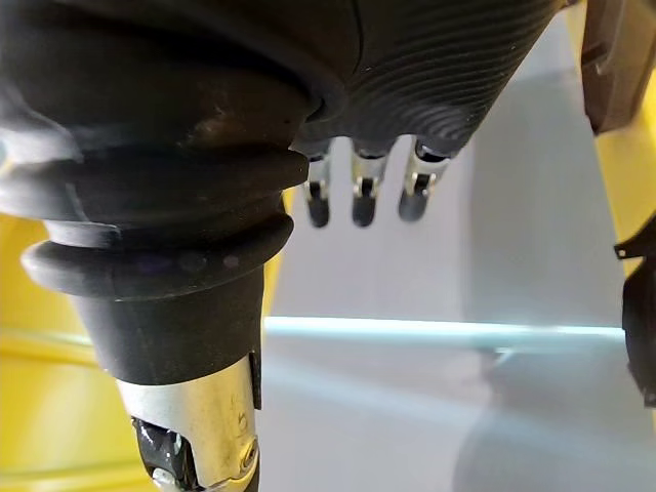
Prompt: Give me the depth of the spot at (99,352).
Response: Somewhere near 3.1 inches.

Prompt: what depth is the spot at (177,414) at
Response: It's roughly 3.4 inches from the lens.

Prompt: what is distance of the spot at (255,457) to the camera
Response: Its depth is about 4.3 inches.

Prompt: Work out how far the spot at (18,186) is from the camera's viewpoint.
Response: Roughly 1.7 inches.

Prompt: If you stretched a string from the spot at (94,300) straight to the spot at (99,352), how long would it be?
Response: roughly 0.8 inches

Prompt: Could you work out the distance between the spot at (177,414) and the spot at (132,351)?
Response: Approximately 1.0 inches.

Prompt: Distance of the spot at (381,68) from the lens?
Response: The camera is 2.8 inches from the spot at (381,68).

